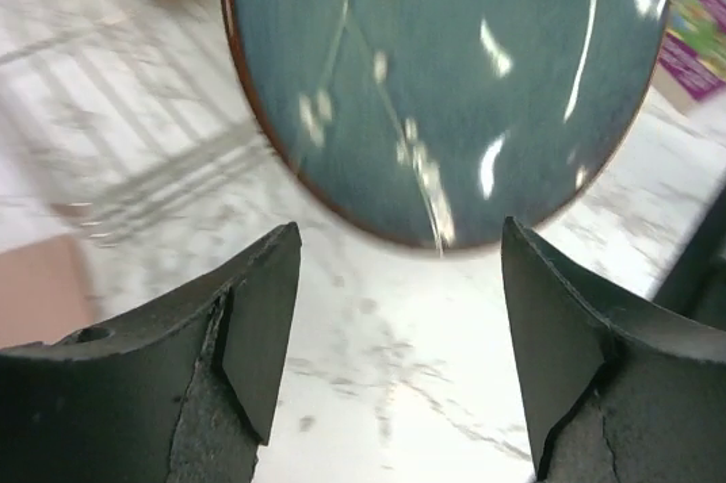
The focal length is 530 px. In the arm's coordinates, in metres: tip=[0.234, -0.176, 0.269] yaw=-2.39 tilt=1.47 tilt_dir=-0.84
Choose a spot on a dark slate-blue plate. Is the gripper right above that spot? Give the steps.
Dark slate-blue plate: pixel (443, 35)
Where the gripper would land: (326, 404)
Gap right in the picture ≈ 0.018 m
Gap up in the picture ≈ 0.091 m
Picture right, in the arm's axes = (cos(yaw), sin(yaw)) = (cos(-2.39), sin(-2.39)) = (-0.731, -0.683)
Picture up, in the arm's axes = (-sin(yaw), cos(yaw)) = (0.683, -0.731)
Move = gap right × picture right + gap up × picture up = 0.018 × (-0.731, -0.683) + 0.091 × (0.683, -0.731) = (0.049, -0.079) m
New position = tip + move = (0.234, -0.176) + (0.049, -0.079) = (0.283, -0.255) m
Length of the move = √(0.049² + (-0.079)²) = 0.093 m
Lined up (within 0.02 m)? 0.093 ≥ 0.02, so no
